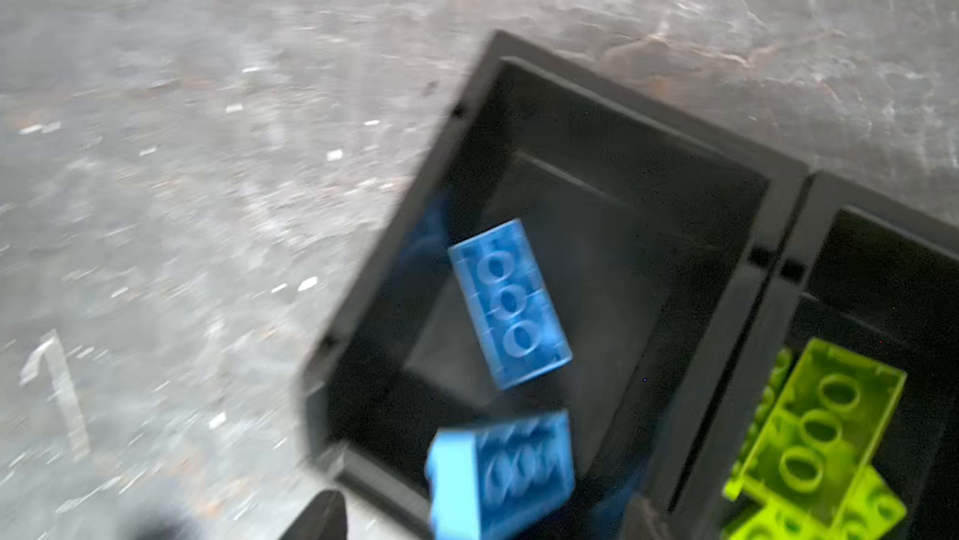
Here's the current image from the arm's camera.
- Suppose the studded blue lego seen at <512, 313> was accidentally set down in the green lego seen at <821, 434>'s spot. To return it, should it go left or right in this view?
= left
- If the studded blue lego seen at <512, 313> and the green lego seen at <821, 434> traded places, would the green lego seen at <821, 434> end up to the right or left of the studded blue lego seen at <512, 313>?
= left
